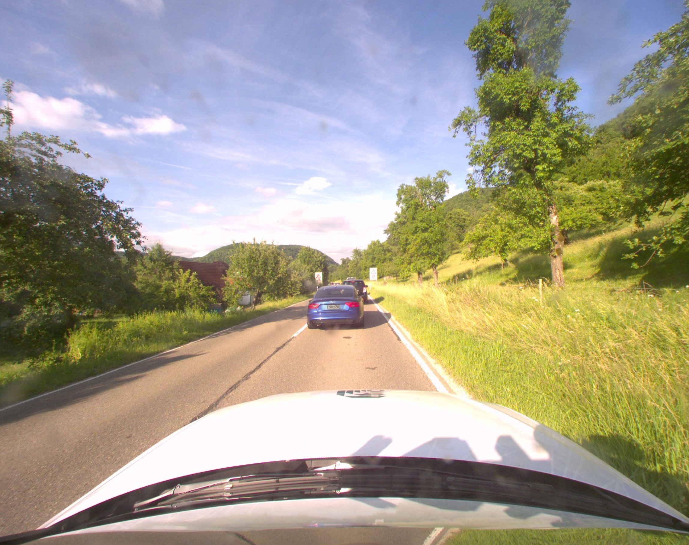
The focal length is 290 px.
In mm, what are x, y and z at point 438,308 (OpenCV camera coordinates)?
(3285, 1226, 10011)

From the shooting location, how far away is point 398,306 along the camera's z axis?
1382 cm

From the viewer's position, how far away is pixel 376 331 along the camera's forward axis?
28.0 feet

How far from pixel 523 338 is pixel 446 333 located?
6.57 ft

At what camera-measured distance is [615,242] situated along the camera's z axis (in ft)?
39.1

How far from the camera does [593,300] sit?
6.56 m

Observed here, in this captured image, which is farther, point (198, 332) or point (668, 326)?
point (198, 332)

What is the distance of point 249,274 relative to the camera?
1034 inches

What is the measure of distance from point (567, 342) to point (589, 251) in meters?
11.6

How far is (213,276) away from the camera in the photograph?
50.5 m

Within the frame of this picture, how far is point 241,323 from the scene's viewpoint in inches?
494

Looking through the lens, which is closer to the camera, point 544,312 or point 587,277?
point 544,312

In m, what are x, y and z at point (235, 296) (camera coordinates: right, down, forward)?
(-9.51, 2.11, 25.95)

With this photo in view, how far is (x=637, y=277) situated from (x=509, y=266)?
11779 mm

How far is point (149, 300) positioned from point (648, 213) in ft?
92.7

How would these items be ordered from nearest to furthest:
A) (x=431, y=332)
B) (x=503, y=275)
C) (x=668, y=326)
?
(x=668, y=326) → (x=431, y=332) → (x=503, y=275)

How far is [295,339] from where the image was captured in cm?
787

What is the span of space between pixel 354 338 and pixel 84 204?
8.29 metres

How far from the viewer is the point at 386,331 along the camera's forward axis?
8.37 meters

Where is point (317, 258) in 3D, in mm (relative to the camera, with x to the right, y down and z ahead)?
(-5176, -2657, 58111)

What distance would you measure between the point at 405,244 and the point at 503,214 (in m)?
16.2

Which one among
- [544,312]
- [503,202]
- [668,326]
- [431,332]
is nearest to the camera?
[668,326]

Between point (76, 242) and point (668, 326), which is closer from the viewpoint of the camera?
point (668, 326)
